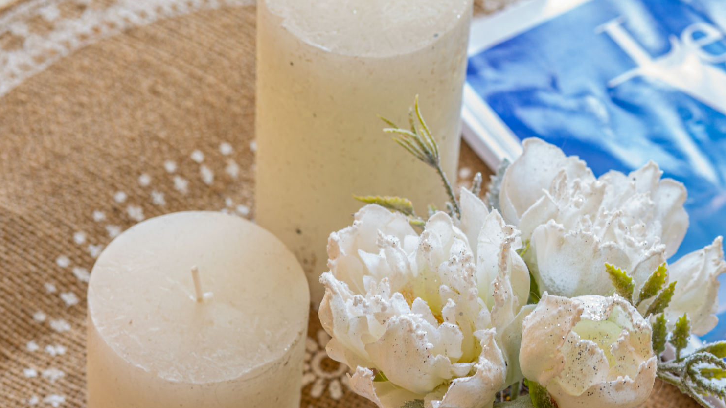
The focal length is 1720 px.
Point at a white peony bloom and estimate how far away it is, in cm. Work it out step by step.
Location: (426, 306)
Opposite edges: (334, 233), (513, 381)
Size in the image = sqrt((513 - 334)**2 + (381 - 233)**2) = 232 px
True size ~ 6.7 cm
Distance = focal length * true size / size in the image = 1720 * 6.7 / 232 = 49.7 cm
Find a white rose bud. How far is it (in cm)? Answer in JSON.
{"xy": [587, 360], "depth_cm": 48.4}
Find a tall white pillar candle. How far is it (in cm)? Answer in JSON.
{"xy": [355, 67], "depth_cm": 64.1}
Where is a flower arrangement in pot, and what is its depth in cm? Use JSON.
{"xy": [541, 340], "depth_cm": 48.9}
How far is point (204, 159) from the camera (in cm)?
76.2
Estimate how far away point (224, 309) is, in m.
0.604
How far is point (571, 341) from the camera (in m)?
0.485
